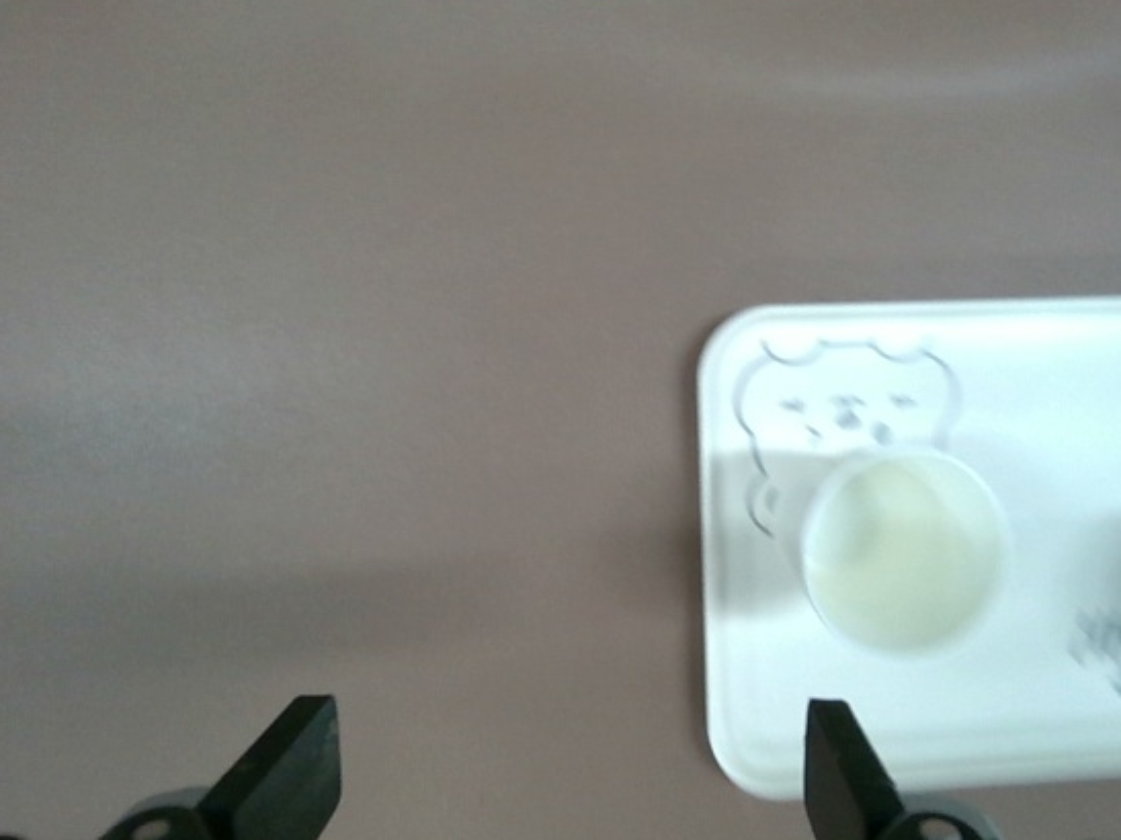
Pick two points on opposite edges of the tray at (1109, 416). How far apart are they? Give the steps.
Real size ~ 22.6 cm
Edges: (982, 302), (995, 781)
Size in pixels = sqrt((995 - 982)**2 + (781 - 302)**2) = 479 px
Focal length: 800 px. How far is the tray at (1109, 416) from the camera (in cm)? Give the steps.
Depth = focal length * real size / size in pixels = 800 * 22.6 / 479 = 37.7 cm
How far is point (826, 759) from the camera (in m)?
0.13
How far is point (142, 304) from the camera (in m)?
0.34
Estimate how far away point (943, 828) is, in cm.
10.3
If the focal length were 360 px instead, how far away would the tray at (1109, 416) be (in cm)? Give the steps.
Depth = focal length * real size / size in pixels = 360 * 22.6 / 479 = 17.0 cm
